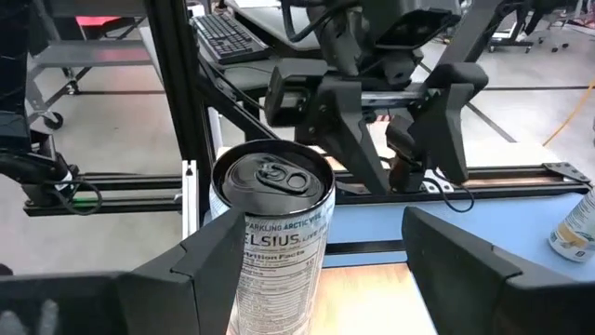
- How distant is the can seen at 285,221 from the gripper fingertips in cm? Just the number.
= 1.9
